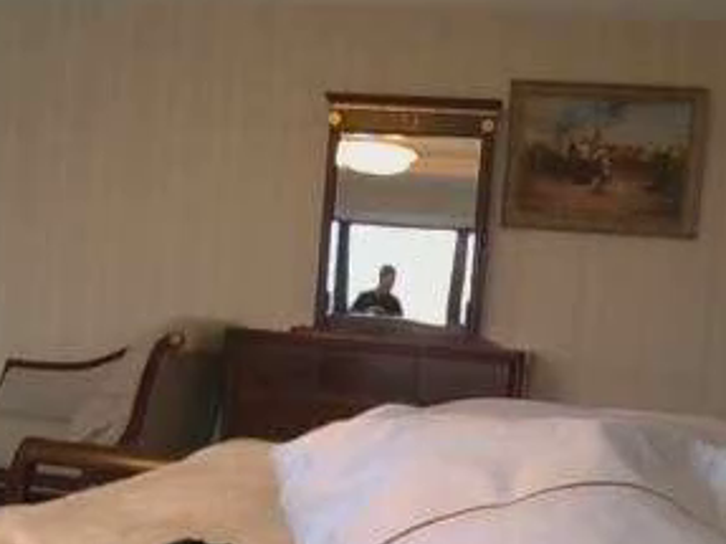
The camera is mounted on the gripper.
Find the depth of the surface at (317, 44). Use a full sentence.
The z-distance from the camera to the surface at (317, 44) is 4.35 m.

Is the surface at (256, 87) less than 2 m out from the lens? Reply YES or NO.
NO

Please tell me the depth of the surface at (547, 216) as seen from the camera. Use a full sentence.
The distance from the camera to the surface at (547, 216) is 4.08 m.

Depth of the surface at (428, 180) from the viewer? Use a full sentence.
The distance from the camera to the surface at (428, 180) is 4.18 m.

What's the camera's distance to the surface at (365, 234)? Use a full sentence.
Seen from the camera, the surface at (365, 234) lies at a depth of 4.23 m.

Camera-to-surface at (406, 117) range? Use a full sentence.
Relative to the camera, the surface at (406, 117) sits at a depth of 4.19 m.

